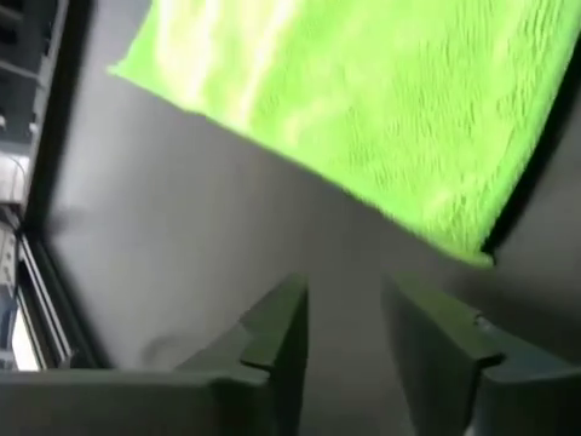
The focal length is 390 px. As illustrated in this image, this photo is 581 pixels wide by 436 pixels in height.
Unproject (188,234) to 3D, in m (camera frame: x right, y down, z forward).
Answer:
(-0.060, 0.010, 0.235)

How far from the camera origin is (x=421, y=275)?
5.04 inches

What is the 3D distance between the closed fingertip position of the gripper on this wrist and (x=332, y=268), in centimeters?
4.9

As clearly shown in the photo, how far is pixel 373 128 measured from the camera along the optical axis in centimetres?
13.6

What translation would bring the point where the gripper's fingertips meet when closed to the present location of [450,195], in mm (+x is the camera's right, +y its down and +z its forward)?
(34, -27, 7)

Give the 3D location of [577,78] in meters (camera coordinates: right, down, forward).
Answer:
(0.076, -0.037, 0.100)

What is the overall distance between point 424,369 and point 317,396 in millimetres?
90

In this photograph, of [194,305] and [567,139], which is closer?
[567,139]

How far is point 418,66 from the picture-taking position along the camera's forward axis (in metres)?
0.123

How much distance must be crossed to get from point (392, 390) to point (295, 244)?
7.1 centimetres

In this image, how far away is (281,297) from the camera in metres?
0.083

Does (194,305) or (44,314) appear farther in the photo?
(44,314)

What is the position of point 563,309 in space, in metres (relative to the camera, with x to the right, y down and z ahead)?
(0.071, 0.024, 0.099)

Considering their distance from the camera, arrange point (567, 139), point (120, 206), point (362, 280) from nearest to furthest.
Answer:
point (567, 139) → point (362, 280) → point (120, 206)

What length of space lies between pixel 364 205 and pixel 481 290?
0.169 ft

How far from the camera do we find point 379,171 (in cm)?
13.4

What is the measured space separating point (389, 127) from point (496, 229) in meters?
0.047

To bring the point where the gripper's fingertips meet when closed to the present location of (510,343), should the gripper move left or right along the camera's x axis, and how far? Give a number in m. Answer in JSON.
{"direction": "right", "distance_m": 0.022}

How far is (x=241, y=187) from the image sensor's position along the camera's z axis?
0.202m

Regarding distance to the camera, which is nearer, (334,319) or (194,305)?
(334,319)

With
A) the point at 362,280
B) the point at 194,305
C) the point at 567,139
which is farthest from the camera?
the point at 194,305

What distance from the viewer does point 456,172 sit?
0.379 feet

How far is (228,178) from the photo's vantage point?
0.211 meters

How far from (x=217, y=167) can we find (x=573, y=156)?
6.52 inches

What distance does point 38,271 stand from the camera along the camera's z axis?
0.386 metres

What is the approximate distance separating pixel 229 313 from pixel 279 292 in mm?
121

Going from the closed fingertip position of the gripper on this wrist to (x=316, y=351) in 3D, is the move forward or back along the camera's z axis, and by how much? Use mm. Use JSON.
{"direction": "forward", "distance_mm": 50}
